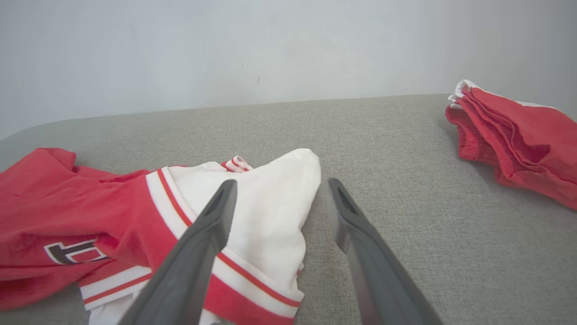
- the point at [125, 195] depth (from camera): 17.2 cm
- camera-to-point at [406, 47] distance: 46.7 cm
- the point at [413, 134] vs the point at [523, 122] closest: the point at [523, 122]
